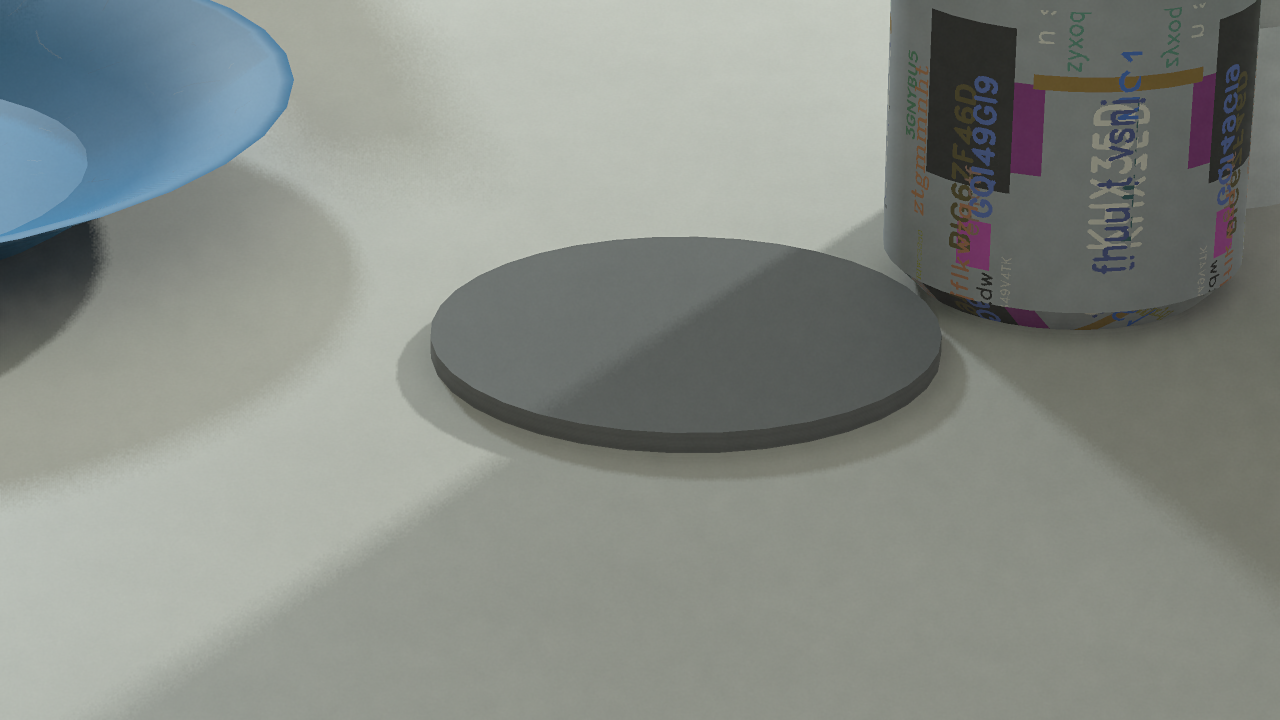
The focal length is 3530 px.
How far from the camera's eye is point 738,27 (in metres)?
0.865

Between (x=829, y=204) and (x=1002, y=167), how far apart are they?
0.277 feet

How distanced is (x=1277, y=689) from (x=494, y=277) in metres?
0.208

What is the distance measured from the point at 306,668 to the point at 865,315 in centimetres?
16.8

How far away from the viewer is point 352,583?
586 millimetres

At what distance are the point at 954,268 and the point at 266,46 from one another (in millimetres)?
178

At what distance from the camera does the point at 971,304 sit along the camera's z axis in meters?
0.689

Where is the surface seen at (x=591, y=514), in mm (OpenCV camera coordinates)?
(-8, 27, 611)

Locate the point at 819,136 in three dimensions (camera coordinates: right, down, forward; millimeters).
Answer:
(40, -50, 792)

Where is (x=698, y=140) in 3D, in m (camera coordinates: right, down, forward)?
(0.013, -0.049, 0.789)

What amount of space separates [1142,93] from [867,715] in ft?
0.555

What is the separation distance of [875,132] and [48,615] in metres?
0.281

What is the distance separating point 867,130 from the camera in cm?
79.5

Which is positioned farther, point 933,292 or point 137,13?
point 137,13

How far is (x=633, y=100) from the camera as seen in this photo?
81.4cm

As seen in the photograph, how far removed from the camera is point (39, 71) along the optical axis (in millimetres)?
806

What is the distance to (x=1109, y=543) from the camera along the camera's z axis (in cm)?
60.1

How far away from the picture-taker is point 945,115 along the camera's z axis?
0.677m

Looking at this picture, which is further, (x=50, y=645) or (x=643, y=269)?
(x=643, y=269)

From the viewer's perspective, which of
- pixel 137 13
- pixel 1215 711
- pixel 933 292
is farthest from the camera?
pixel 137 13

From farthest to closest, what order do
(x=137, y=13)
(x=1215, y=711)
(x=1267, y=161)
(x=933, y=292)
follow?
(x=137, y=13)
(x=1267, y=161)
(x=933, y=292)
(x=1215, y=711)

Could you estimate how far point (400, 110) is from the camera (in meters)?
0.807

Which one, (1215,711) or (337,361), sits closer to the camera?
(1215,711)
